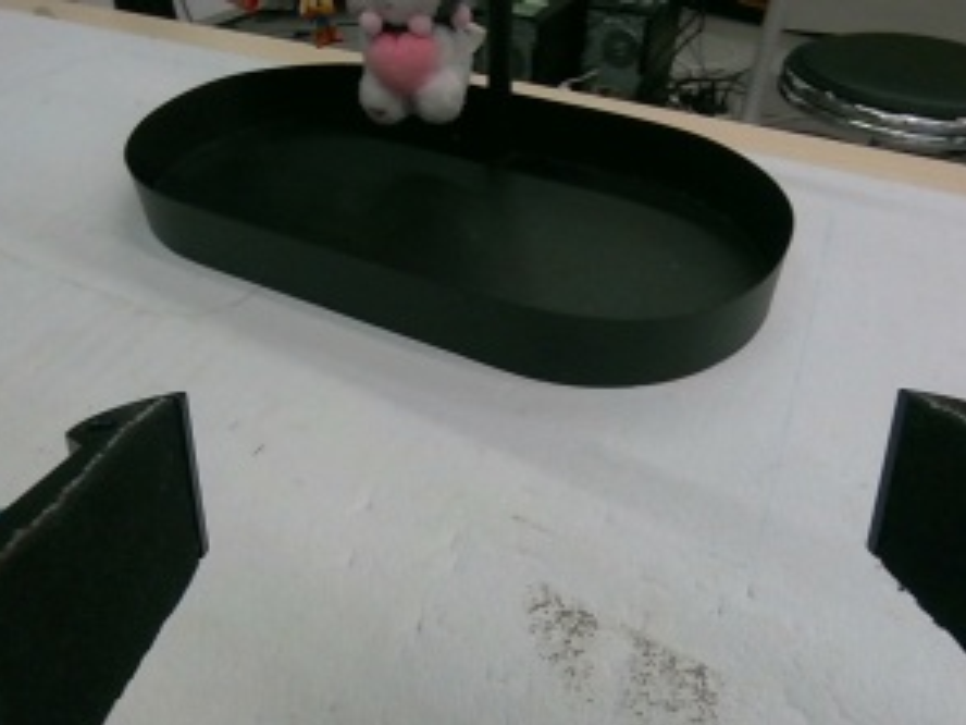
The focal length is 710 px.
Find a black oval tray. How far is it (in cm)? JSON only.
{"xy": [549, 236], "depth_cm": 30.8}
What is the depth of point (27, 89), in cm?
44.8
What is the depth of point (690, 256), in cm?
29.5
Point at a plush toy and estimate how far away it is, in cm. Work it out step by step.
Position in the image: (419, 53)
Endpoints: (367, 62), (471, 62)
Span in the image = 471 − 367 = 104 px
Actual span ≈ 4.6 cm
Depth = focal length × actual span / span in the image = 710 × 4.6 / 104 = 31.4 cm
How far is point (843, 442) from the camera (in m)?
0.221
